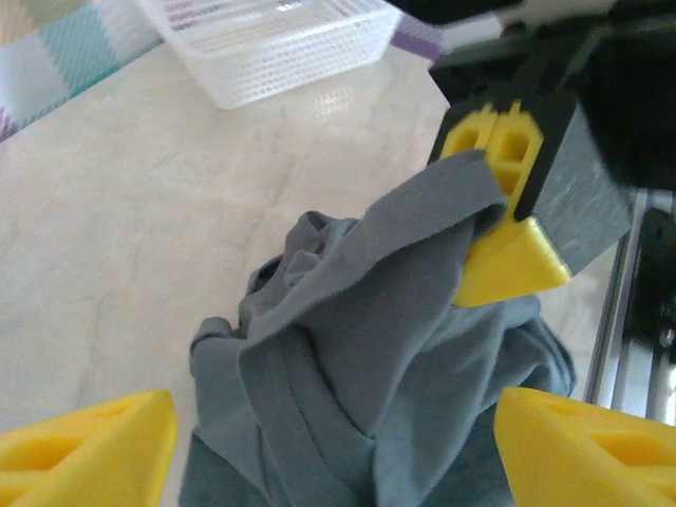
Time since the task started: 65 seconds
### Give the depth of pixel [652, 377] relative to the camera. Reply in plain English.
It's about 38.3 centimetres away.

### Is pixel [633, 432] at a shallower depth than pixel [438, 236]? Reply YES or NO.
YES

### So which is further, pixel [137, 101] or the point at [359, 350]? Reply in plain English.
Looks like pixel [137, 101].

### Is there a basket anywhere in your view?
Yes, there is.

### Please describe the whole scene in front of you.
A crumpled piece of grey fabric lies on a pale, marbled surface, and another gripper with yellow fingers is touching its upper edge. A white plastic basket and some colourful patterned fabric are at the top of the view. Yellow fingertips also show at the lower left and lower right.

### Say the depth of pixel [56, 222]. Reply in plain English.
Pixel [56, 222] sits about 44.3 centimetres away.

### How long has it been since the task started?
It has been 65 seconds since the task started.

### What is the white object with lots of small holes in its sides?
It is a plastic basket.

